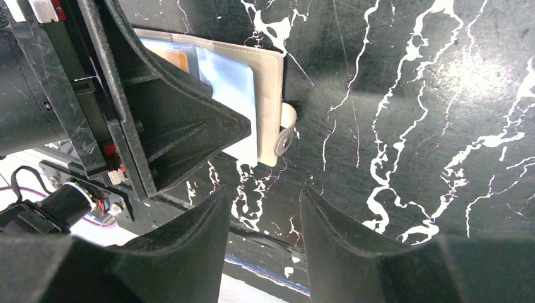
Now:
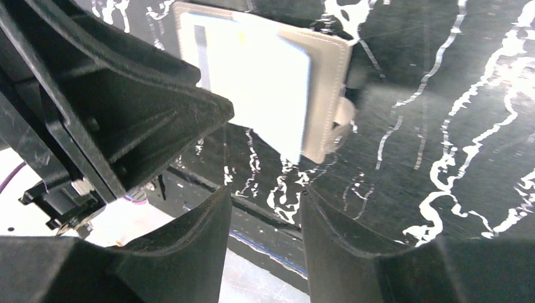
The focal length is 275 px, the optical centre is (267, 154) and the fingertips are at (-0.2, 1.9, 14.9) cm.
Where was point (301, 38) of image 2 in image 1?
[240, 53]
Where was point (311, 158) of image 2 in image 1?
[266, 163]
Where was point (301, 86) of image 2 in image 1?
[248, 95]
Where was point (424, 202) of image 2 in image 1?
[370, 197]
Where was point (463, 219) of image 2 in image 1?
[404, 209]
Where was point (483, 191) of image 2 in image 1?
[416, 182]
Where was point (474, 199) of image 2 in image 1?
[410, 190]
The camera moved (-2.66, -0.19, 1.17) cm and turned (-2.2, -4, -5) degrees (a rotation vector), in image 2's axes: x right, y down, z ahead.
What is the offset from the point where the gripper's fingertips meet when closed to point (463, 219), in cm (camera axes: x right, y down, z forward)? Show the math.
Match in image 1: (404, 209)
Lens distortion: small
With the camera's turn undone = (404, 209) rotated by (2.2, 4, 5) degrees = (423, 213)
Parallax in x = 423 - 463 = -40 px
Pixels from centre = 423 - 267 = 156 px
Depth = (focal length * move right - pixels from centre * move ahead) / parallax = (275 * (-2.66) - 156 * 1.17) / (-40) = (-731.5 - 182.52) / (-40) = -914.02 / (-40) = 22.9 cm
Right of the camera ~ 16.5 cm
Down from the camera ~ 5.5 cm
Offset = (right, down, depth) - fingertips = (16.5, 5.5, 22.9) - (-0.2, 1.9, 14.9) = (16.7, 3.6, 8.0) cm
Would closing now pinch that exact spot? no
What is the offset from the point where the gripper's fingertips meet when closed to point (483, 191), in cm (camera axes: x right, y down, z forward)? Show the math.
Match in image 1: (416, 182)
Lens distortion: small
With the camera's turn undone = (416, 182) rotated by (2.2, 4, 5) degrees = (438, 187)
Parallax in x = 438 - 483 = -45 px
Pixels from centre = 438 - 267 = 171 px
Depth = (focal length * move right - pixels from centre * move ahead) / parallax = (275 * (-2.66) - 171 * 1.17) / (-45) = (-731.5 - 200.07) / (-45) = -931.57 / (-45) = 20.7 cm
Right of the camera ~ 16.5 cm
Down from the camera ~ 2.8 cm
Offset = (right, down, depth) - fingertips = (16.5, 2.8, 20.7) - (-0.2, 1.9, 14.9) = (16.7, 0.9, 5.8) cm
Would closing now pinch that exact spot? no
